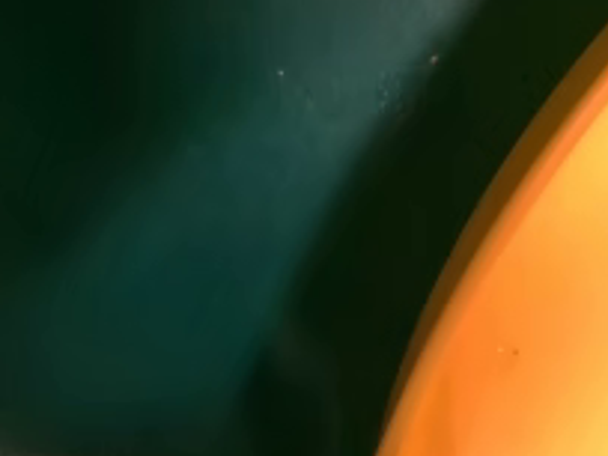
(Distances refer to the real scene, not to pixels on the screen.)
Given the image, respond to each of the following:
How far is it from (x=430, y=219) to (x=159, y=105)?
0.088 ft

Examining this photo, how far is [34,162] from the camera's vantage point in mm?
84

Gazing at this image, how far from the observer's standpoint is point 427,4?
0.274ft

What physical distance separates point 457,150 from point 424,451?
3.1 centimetres

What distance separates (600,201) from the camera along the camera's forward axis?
0.09m

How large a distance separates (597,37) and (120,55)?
41mm

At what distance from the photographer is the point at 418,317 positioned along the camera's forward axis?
94 millimetres

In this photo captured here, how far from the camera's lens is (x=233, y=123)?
85 mm

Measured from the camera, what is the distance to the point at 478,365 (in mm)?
95

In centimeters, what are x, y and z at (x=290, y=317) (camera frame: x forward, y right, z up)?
(9.3, -0.1, -0.9)

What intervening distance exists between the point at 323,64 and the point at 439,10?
0.036ft

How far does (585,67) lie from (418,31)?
0.02 meters

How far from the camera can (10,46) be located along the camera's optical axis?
0.263ft

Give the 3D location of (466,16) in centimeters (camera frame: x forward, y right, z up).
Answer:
(8.4, 1.4, 1.8)

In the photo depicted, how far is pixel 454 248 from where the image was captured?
0.09 meters

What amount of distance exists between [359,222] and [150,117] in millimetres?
21

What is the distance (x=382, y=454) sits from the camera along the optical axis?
99mm

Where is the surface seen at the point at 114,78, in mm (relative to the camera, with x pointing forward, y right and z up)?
(82, -15, 12)
